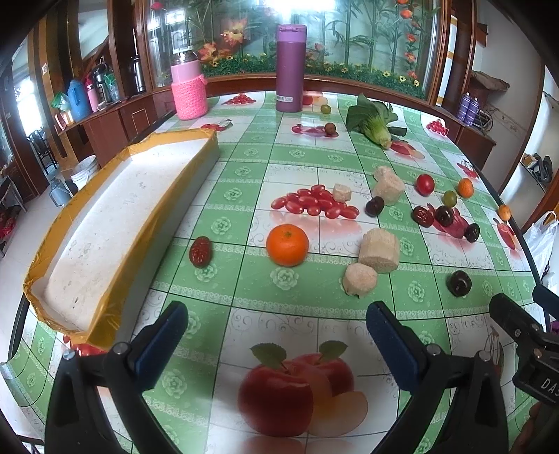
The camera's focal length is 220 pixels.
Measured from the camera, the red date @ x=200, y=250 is 17.5 cm away.
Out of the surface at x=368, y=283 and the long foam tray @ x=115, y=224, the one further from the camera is the long foam tray @ x=115, y=224.
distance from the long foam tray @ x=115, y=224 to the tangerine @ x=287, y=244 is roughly 21.5 cm
